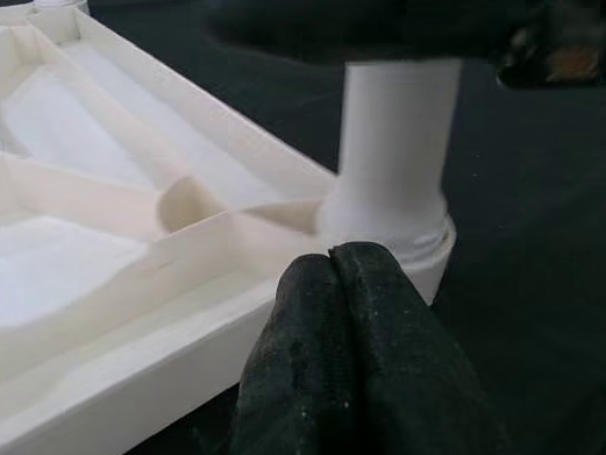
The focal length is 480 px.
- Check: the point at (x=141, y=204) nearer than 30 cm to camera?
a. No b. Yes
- b.
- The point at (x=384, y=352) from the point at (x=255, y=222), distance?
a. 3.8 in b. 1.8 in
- a.
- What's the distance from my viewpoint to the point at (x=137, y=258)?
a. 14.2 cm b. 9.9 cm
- a.
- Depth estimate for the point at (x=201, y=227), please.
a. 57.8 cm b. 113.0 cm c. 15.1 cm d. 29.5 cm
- c.
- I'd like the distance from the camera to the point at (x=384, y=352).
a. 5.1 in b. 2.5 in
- b.
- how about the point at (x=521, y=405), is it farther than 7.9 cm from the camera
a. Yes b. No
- a.
